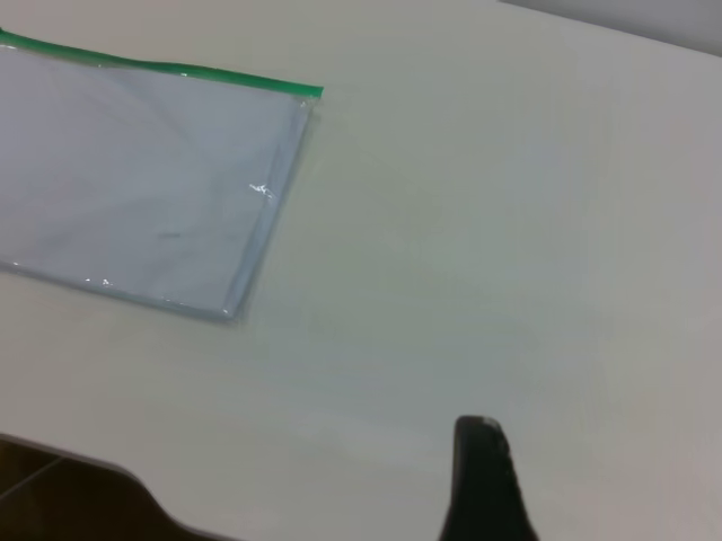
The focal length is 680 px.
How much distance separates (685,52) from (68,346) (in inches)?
24.70

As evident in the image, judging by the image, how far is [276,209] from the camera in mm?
558

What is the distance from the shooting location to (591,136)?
62.1 centimetres

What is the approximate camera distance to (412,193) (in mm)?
576

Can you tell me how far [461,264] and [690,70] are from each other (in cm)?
33.5

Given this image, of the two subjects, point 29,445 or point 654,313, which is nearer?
point 29,445

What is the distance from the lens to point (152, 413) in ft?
1.532

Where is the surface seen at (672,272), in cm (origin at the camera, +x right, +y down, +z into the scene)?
(25.4, -0.3, 55.4)

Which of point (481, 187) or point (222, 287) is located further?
point (481, 187)

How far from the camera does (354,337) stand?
0.505 metres

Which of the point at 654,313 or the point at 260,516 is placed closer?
the point at 260,516

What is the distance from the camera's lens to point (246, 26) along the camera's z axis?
2.173 feet

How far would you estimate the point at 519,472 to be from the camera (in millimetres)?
464

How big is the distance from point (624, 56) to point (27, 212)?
56.2 cm

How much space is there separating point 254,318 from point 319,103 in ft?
0.730

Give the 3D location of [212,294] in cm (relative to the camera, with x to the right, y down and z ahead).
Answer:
(-10.7, 1.4, 51.5)

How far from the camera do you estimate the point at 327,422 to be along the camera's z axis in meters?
0.472

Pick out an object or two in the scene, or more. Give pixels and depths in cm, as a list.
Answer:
- bag [137, 182]: 56.2 cm
